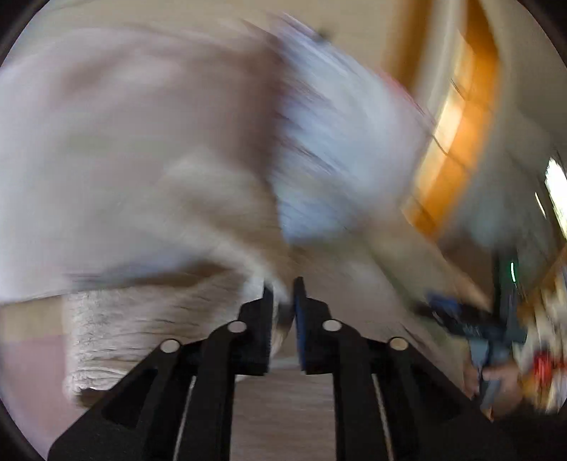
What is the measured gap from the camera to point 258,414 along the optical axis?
0.602 feet

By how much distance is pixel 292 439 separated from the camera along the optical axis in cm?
16.7

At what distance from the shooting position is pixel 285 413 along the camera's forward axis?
18.9 cm

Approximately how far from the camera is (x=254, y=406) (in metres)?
0.19

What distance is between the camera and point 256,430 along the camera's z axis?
16.9cm

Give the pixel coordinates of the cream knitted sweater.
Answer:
[148, 330]
